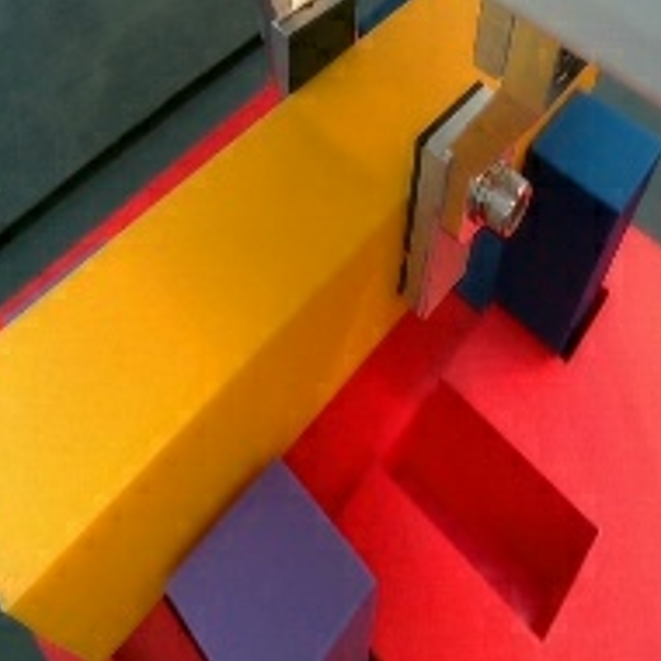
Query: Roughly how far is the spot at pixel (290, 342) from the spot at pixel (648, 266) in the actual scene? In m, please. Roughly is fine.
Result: ~0.17 meters.
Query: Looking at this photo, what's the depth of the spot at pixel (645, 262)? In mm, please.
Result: ~213 millimeters.
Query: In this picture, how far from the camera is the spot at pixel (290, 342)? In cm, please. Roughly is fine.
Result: ~11 centimeters.
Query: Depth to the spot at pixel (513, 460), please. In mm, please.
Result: ~183 millimeters.
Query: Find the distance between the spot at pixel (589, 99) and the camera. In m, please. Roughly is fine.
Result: ~0.17 meters.
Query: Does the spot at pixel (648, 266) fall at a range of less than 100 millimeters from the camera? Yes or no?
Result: No.
